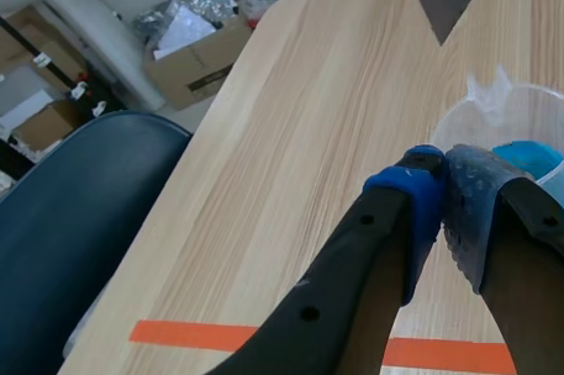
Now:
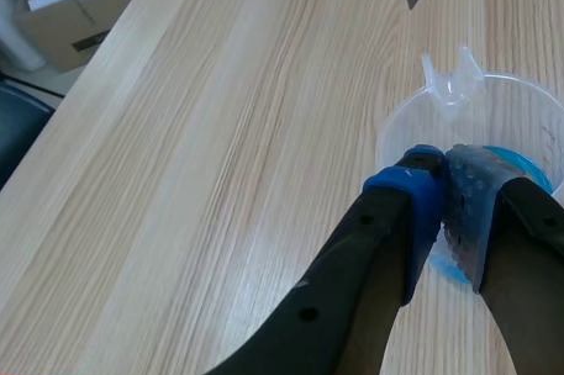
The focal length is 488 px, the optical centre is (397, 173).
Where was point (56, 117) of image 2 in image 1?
[194, 140]
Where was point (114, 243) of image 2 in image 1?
[241, 229]
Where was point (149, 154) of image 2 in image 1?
[264, 163]
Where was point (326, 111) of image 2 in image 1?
[399, 123]
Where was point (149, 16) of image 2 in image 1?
[259, 57]
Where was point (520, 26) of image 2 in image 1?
[559, 44]
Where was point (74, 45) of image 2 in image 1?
[188, 85]
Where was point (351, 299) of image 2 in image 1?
on the gripper
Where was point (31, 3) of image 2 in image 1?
[156, 53]
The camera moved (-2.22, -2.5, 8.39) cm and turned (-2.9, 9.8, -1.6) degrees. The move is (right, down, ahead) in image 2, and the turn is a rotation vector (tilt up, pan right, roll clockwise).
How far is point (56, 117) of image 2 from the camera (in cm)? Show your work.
In image 1: (194, 140)
Lens distortion: too large to triangulate
Depth by eye ≈ 44.8 cm
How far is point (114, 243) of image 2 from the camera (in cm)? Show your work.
In image 1: (241, 229)
Lens distortion: small
Without the rotation = (241, 229) rotated by (2.9, -9.8, 1.6) degrees = (142, 201)
Shift in y = 201 − 243 = -42 px
Pixels from centre = 201 − 173 = 28 px
Depth = (focal length × move down − pixels from centre × move ahead) / shift = (488 × (-2.5) − 28 × 8.39) / (-42) = (-1220 − 234.92) / (-42) = -1454.92 / (-42) = 34.6 cm
